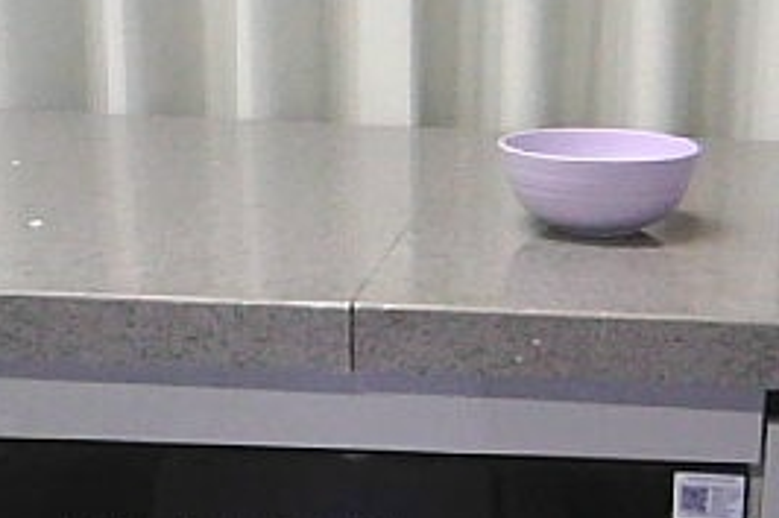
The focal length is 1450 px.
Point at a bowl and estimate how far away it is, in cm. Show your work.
Pixel: (584, 179)
Endpoints: (511, 182), (686, 182)
Apparent size = 686 - 511 = 175 px
Actual size ~ 11.1 cm
Distance from the camera = focal length * actual size / apparent size = 1450 * 11.1 / 175 = 92.0 cm
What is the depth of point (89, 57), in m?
1.418
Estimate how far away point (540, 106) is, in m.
1.380
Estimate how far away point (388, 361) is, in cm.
77.3
